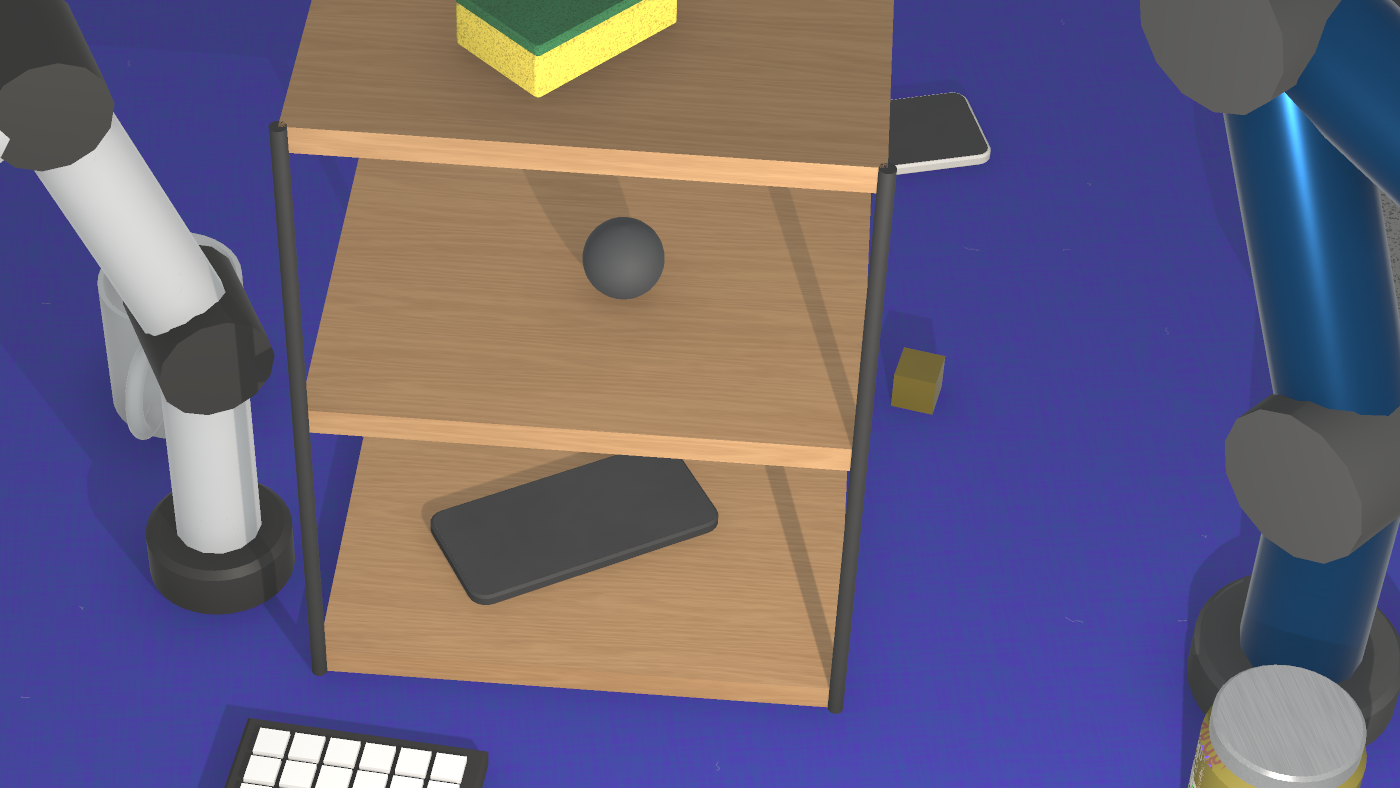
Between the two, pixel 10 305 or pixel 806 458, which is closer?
pixel 806 458

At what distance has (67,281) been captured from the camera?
190.1 centimetres

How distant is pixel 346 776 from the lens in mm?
1603

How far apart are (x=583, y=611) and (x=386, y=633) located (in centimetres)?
10.9

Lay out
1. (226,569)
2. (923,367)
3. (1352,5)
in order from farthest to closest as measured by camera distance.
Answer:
(923,367)
(226,569)
(1352,5)

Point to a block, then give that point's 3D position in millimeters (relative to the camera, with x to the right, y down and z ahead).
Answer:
[918,380], at (129, -8, 1825)

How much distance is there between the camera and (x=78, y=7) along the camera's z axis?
2.105 metres

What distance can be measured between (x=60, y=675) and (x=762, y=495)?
405 millimetres

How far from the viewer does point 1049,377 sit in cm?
186.8

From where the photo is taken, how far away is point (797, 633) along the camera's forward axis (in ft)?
5.541

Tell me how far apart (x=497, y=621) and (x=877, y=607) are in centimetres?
21.4

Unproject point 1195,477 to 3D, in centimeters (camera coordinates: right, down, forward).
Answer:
(29.1, 4.9, 181.0)

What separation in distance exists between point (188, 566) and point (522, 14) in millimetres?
416

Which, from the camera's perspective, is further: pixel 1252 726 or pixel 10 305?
pixel 10 305

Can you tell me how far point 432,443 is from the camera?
1787 millimetres

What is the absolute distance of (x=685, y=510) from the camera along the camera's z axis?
5.718ft

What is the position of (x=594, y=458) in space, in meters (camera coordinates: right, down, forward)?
(-0.061, 0.037, 1.783)

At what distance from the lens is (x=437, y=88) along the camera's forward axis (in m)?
1.444
